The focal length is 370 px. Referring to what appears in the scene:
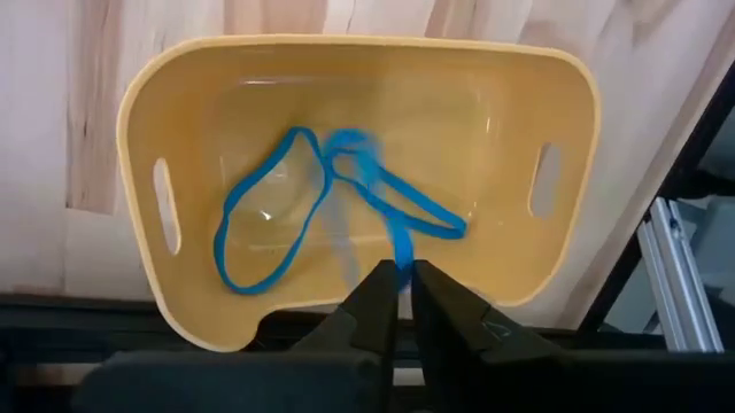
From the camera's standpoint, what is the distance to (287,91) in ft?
0.508

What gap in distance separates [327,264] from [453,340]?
0.382 ft

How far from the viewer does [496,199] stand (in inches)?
7.33

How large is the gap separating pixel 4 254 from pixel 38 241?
14 millimetres

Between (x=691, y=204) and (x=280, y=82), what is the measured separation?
0.889 feet

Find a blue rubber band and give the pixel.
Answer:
(270,218)

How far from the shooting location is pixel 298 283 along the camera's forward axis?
6.52 inches

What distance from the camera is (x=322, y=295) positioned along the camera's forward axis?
0.163 m

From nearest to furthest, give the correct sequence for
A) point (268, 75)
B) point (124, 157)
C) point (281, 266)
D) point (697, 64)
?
point (124, 157), point (268, 75), point (281, 266), point (697, 64)

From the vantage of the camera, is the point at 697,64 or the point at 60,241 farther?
the point at 697,64

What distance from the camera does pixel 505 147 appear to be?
178 millimetres

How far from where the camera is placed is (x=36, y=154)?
0.467 feet

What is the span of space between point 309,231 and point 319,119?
5.4 cm

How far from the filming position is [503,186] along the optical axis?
7.17 inches

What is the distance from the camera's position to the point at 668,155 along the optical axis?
231mm

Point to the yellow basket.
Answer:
(185, 80)

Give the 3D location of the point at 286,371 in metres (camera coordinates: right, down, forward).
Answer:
(-0.008, 0.015, 0.035)

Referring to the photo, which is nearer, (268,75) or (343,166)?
(268,75)

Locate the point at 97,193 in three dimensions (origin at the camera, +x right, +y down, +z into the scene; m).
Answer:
(-0.114, -0.007, 0.154)
